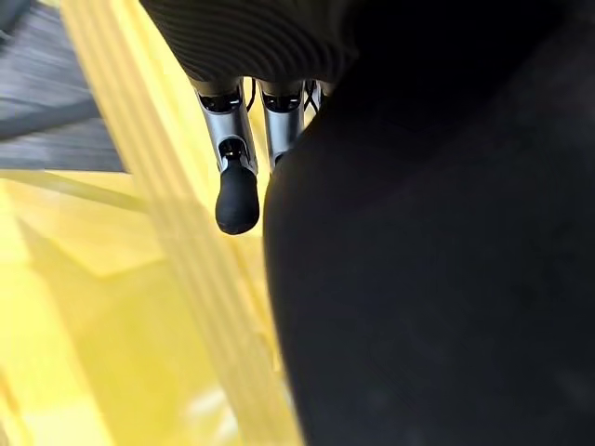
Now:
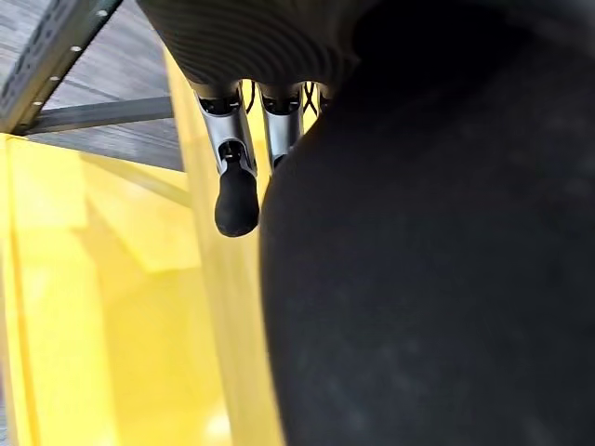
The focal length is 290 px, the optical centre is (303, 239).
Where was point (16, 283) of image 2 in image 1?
out of view
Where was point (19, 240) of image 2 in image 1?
out of view
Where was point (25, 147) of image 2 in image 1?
out of view
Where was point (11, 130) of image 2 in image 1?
out of view
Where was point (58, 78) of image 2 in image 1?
out of view
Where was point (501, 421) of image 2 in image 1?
on the gripper
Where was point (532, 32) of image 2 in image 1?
on the gripper
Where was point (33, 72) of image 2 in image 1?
out of view
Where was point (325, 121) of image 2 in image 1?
on the gripper
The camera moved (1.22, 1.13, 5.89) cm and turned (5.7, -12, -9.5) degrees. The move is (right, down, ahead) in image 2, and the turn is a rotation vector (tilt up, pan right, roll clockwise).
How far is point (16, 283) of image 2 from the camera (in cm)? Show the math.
In image 1: out of view, so can't triangulate
Depth by eye ≈ 34.9 cm
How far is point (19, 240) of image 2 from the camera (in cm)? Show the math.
In image 1: out of view, so can't triangulate
Depth by eye ≈ 36.2 cm
